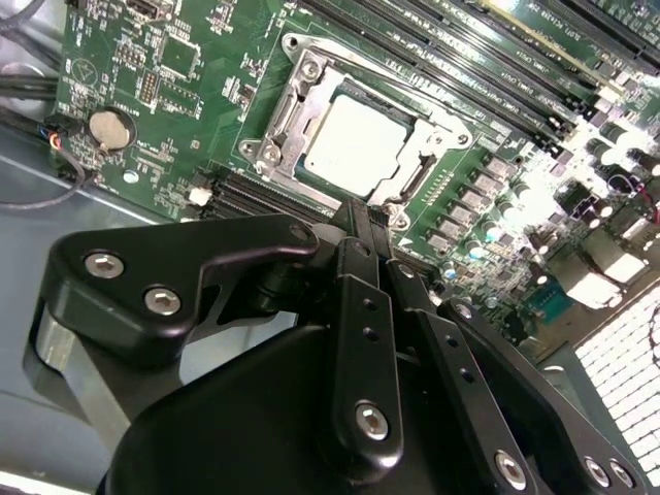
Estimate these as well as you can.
depth at the spot at 588,166: 21 centimeters
shallower of the spot at 449,241 and the lowered cpu cover seen at 281,123: The lowered cpu cover seen at 281,123
which nearer the spot at 583,265 or the spot at 651,377: The spot at 651,377
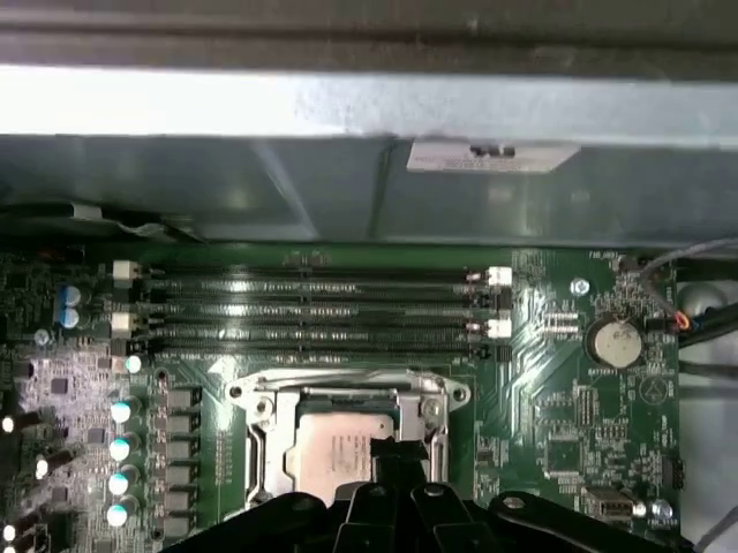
depth at the cpu seen at 332,444: 18 centimeters
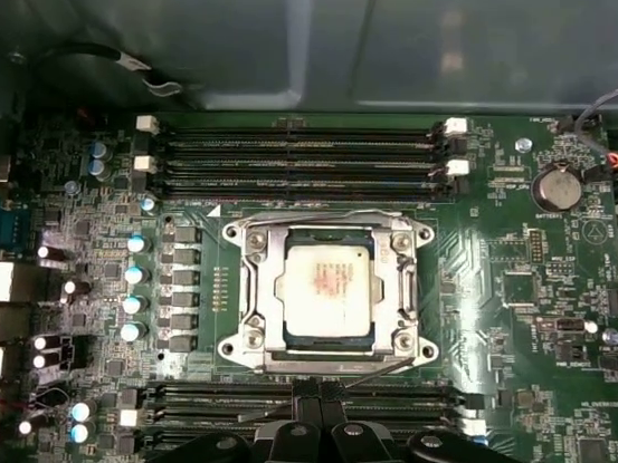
depth at the cpu cover seen at 259,289: 21 centimeters
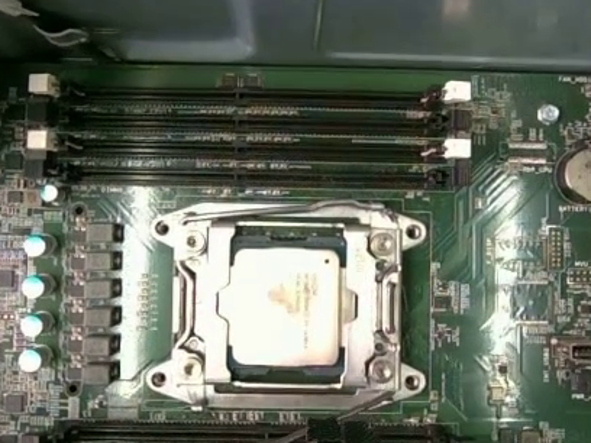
depth at the cpu cover seen at 380,310: 21 centimeters
